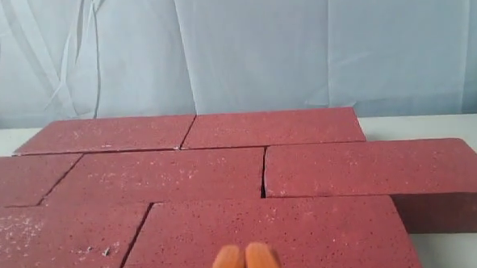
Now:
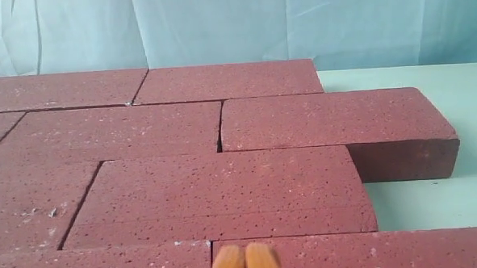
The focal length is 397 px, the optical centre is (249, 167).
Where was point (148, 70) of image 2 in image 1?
[196, 116]
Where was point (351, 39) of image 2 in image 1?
[393, 88]
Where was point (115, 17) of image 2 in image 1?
[167, 67]
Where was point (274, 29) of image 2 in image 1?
[315, 78]
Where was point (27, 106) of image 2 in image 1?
[85, 148]
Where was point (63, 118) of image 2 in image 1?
[117, 160]
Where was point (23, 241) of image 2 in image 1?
out of view
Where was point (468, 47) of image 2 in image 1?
out of view
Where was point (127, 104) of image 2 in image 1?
[176, 148]
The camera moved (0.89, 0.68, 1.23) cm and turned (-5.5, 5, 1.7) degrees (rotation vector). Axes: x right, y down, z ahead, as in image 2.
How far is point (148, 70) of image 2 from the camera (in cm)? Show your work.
Same point in image 1: (196, 116)
Lens distortion: small
With the camera's turn undone = (196, 116) rotated by (5.5, -5, -1.7) degrees = (157, 78)
Disparity in x = 157 − 148 = 9 px, too small to triangulate
Depth ≈ 58.0 cm
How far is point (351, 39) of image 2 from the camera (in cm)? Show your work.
Same point in image 1: (393, 88)
Lens distortion: small
With the camera's turn undone = (393, 88) rotated by (5.5, -5, -1.7) degrees = (355, 46)
Disparity in y = 46 − 39 = 7 px, too small to triangulate
Depth ≈ 64.6 cm
